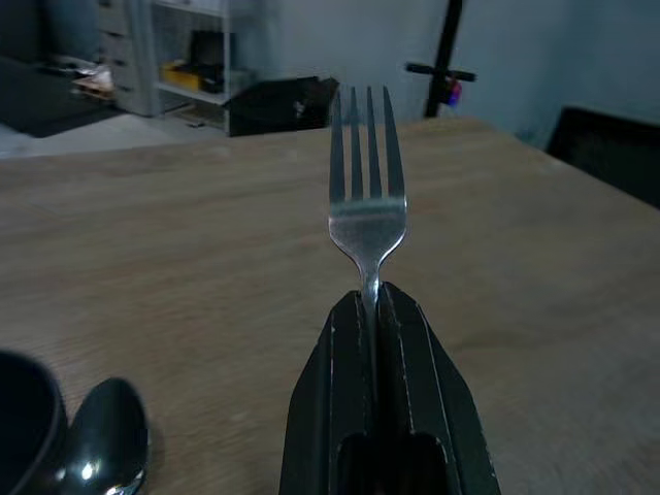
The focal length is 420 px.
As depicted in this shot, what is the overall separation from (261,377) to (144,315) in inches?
3.80

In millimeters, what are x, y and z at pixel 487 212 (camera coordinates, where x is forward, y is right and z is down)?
(447, 160, -35)

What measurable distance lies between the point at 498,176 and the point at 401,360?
19.54 inches

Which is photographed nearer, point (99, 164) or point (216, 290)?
point (216, 290)

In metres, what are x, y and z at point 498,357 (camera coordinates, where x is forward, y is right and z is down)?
(0.286, 0.110, 0.075)

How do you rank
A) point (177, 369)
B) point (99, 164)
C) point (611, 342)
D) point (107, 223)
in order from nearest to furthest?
1. point (177, 369)
2. point (611, 342)
3. point (107, 223)
4. point (99, 164)

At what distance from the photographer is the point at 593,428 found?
0.814ft

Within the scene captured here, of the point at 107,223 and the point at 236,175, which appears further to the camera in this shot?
the point at 236,175

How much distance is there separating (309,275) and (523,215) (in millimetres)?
255

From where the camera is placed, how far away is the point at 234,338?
27.9 centimetres

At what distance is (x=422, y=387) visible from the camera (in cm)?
7.1

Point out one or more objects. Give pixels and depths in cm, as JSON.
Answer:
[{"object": "fork", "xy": [365, 212], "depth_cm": 12.5}]

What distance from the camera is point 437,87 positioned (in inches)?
55.49

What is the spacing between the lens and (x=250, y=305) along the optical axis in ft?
0.999

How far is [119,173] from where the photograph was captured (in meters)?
0.445

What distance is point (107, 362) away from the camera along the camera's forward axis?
25.4cm

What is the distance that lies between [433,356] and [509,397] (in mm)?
216

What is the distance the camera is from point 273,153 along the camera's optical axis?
51.7cm
